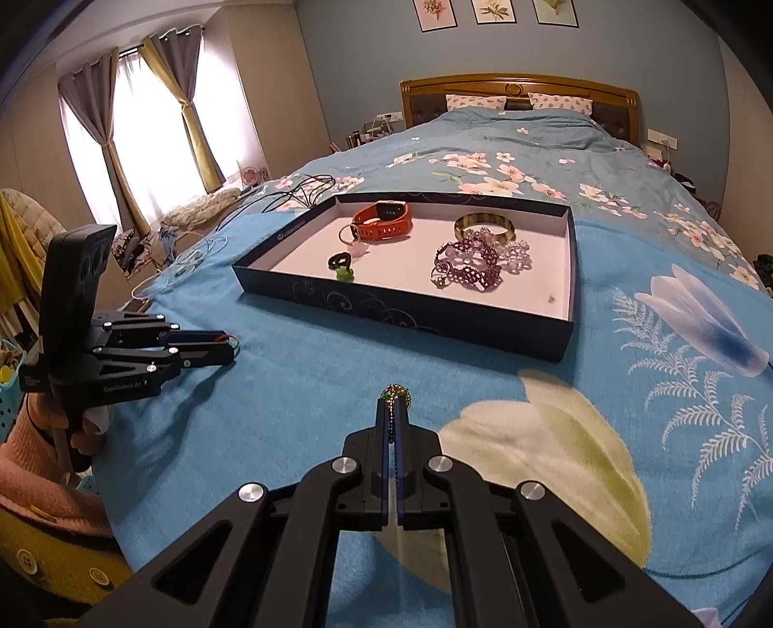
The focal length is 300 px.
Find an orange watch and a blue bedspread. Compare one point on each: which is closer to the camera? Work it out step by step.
Orange watch: pixel (379, 225), depth ≈ 28.7 cm
Blue bedspread: pixel (629, 430), depth ≈ 11.1 cm
Compare the depths: 11.1 < 28.7
Closer to the camera: blue bedspread
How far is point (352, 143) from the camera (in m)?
2.165
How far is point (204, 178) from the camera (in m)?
1.909
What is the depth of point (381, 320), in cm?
20.6
